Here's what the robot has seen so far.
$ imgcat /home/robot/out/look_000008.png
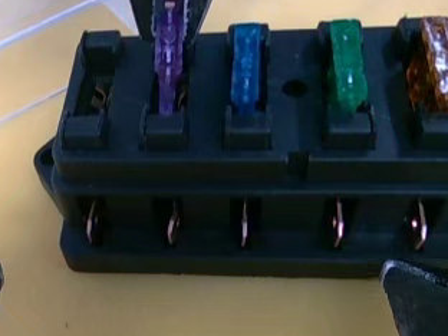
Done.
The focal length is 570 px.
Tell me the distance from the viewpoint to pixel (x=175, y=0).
4.2in
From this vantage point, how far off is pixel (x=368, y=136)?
4.0in
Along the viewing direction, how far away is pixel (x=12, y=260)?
4.8in
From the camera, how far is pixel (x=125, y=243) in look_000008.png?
4.5in
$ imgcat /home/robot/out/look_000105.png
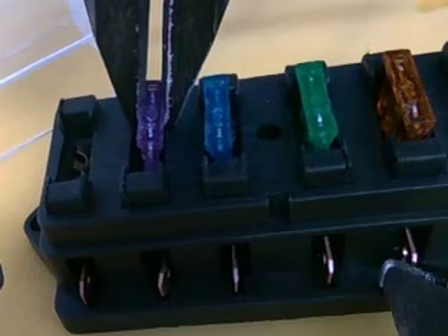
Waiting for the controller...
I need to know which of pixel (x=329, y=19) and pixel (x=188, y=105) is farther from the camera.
Pixel (x=329, y=19)
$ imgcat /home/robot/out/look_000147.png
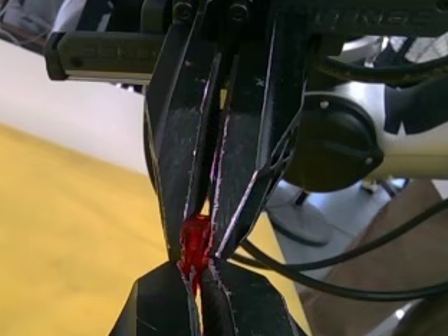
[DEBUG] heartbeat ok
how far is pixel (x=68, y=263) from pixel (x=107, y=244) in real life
1.5in
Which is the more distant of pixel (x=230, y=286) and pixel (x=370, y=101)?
Pixel (x=370, y=101)
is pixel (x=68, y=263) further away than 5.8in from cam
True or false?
True
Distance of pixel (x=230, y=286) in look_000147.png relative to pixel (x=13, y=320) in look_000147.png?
9.1in
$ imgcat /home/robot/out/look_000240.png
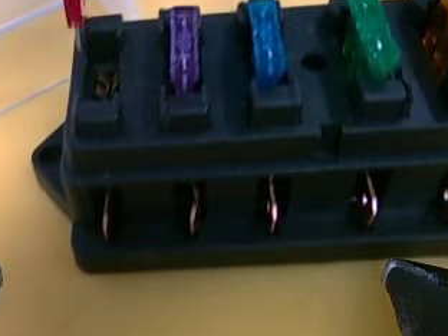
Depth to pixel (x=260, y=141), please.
3.9in
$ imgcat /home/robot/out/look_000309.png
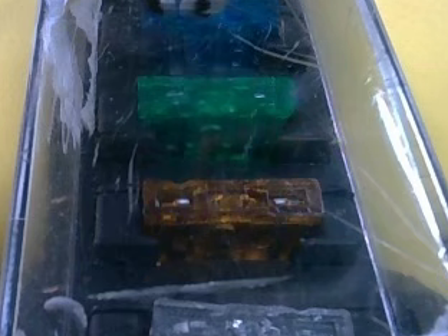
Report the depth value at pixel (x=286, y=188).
3.0in
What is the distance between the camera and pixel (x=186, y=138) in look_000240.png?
3.9in
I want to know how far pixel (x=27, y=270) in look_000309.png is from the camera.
2.2in
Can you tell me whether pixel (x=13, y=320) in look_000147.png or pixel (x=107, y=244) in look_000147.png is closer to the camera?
Pixel (x=13, y=320) in look_000147.png
